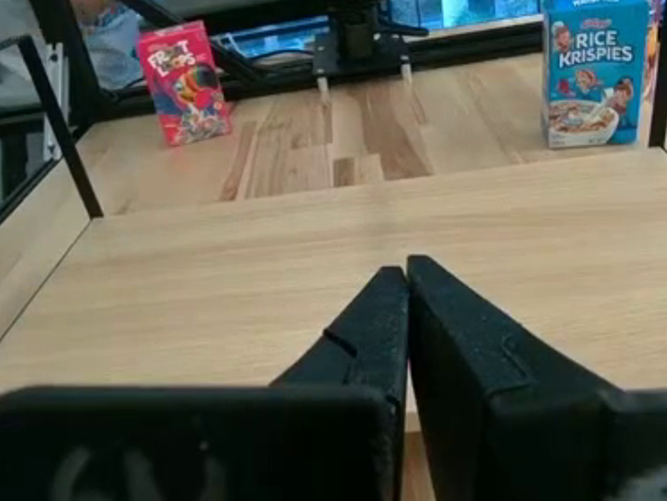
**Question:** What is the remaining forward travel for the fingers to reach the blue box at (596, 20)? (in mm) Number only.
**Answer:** 370

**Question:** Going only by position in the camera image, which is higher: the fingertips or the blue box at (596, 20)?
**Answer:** the blue box at (596, 20)

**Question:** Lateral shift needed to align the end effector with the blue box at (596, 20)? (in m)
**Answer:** right 0.180

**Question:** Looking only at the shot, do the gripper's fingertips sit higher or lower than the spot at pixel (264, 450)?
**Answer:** higher

